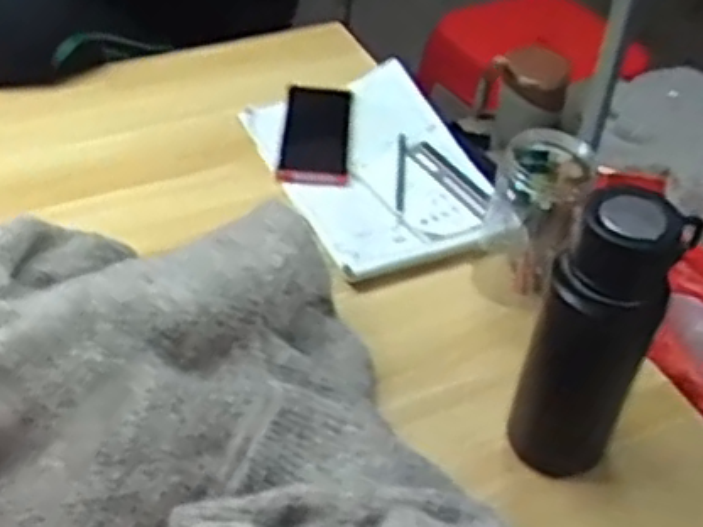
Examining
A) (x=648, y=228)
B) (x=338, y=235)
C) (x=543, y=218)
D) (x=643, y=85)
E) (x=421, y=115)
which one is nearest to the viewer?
(x=648, y=228)

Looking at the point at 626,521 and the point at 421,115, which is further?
the point at 421,115

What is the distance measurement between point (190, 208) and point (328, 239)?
0.150 metres

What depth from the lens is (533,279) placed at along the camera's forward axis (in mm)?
882

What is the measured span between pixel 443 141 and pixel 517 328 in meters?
0.267

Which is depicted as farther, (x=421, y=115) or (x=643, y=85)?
(x=643, y=85)

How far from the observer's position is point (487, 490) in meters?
0.750

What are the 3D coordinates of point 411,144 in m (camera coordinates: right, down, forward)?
(0.065, -0.129, 1.040)

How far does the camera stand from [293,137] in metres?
1.033

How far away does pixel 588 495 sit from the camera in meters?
0.752

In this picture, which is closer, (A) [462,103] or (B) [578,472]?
(B) [578,472]

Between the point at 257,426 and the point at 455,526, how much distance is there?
0.499 feet

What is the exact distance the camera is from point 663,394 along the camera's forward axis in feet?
2.774

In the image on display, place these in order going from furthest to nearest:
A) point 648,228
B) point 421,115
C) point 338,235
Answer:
point 421,115, point 338,235, point 648,228

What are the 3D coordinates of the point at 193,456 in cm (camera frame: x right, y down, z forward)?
(-10.3, 12.6, 62.6)

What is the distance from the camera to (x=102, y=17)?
1.112 metres

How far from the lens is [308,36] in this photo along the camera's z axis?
1.152 metres

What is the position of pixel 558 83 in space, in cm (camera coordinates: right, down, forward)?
(29.3, -25.5, 135.6)

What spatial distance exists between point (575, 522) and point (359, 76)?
0.615 meters

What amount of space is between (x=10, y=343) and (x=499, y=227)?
1.713ft

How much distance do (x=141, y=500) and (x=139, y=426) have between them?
0.046 m

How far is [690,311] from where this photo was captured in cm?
92.7

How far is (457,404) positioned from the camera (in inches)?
31.99
